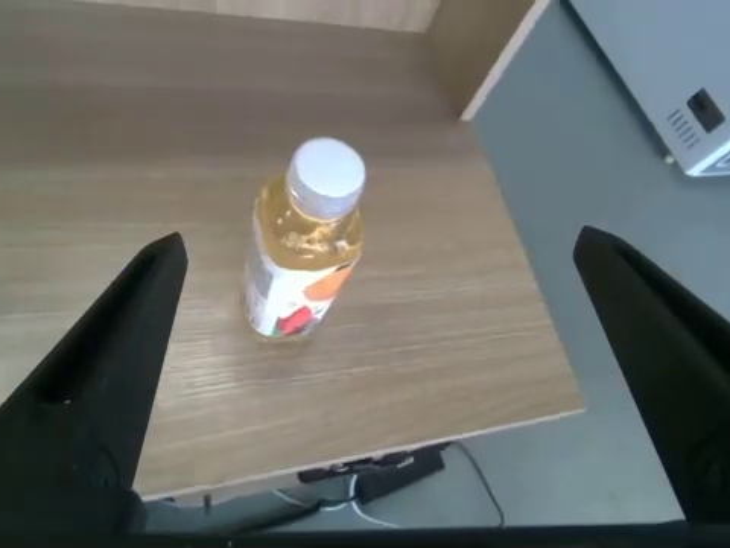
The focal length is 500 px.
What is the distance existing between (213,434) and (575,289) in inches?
54.68

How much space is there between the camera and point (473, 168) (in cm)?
56.4

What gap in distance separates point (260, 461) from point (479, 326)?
9.18 inches

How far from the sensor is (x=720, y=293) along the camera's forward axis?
1741mm

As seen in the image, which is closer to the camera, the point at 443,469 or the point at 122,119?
the point at 122,119

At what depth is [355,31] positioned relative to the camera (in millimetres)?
605

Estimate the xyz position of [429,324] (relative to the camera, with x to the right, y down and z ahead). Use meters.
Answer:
(0.059, 0.046, 0.453)

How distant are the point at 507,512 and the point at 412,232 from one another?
951mm

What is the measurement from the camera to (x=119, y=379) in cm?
8.0

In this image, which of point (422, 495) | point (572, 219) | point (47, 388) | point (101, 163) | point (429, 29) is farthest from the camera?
point (572, 219)

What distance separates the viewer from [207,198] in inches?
17.16

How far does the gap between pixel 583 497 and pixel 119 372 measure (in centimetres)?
141.9

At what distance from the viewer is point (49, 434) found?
0.066 metres

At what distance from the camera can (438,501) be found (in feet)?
3.702

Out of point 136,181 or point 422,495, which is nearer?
point 136,181

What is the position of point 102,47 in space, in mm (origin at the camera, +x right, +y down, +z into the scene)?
(-260, -224, 468)

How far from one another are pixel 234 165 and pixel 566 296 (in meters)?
1.284

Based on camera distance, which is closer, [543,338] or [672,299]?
[672,299]

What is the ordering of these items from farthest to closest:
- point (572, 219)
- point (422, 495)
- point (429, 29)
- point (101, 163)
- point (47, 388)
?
point (572, 219) > point (422, 495) > point (429, 29) > point (101, 163) > point (47, 388)

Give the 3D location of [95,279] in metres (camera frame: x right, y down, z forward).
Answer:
(-0.211, 0.004, 0.371)

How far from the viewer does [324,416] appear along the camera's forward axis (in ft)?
1.272

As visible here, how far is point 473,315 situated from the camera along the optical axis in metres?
0.472

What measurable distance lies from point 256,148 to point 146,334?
41.5 centimetres
